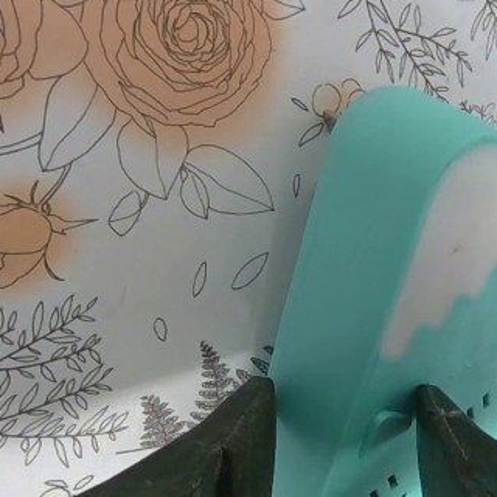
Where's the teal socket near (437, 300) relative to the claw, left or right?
right
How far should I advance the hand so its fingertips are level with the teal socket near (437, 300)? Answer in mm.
6
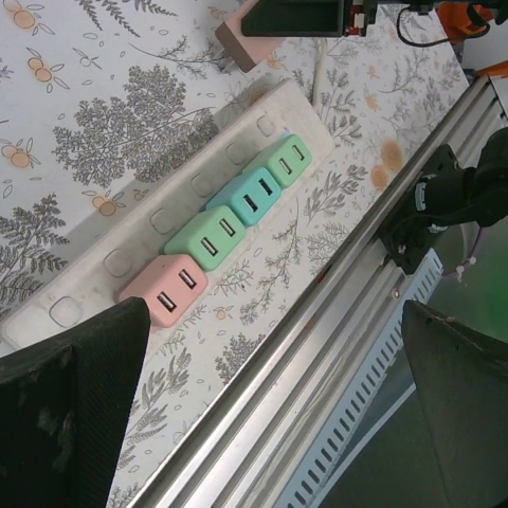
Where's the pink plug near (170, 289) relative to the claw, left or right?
left
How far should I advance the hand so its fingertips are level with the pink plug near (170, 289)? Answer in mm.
51
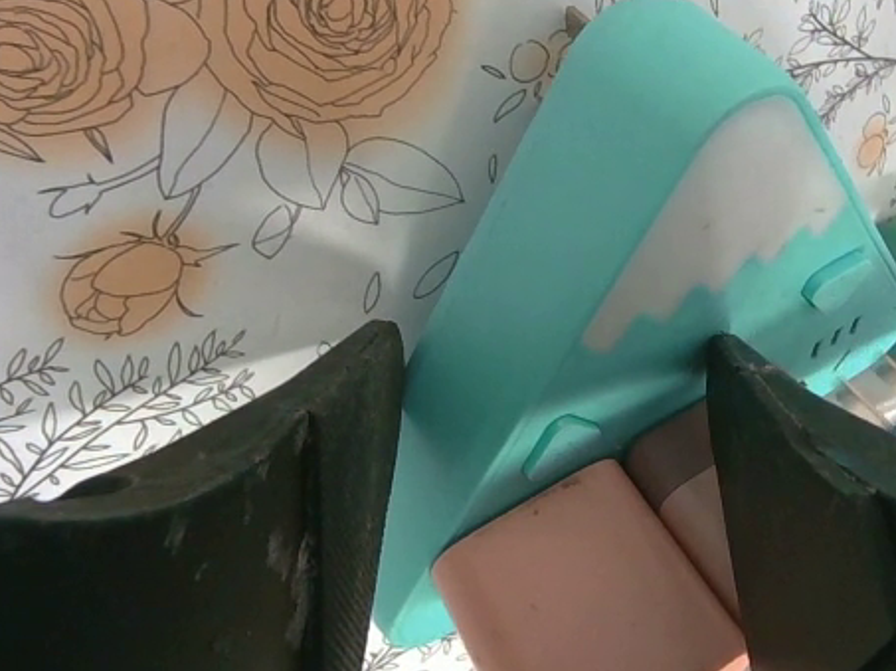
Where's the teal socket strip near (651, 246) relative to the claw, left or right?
right
